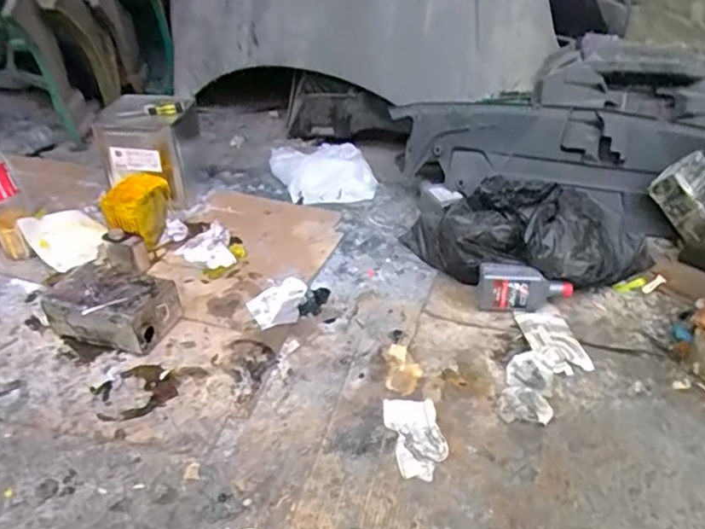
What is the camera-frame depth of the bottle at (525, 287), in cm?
142.2
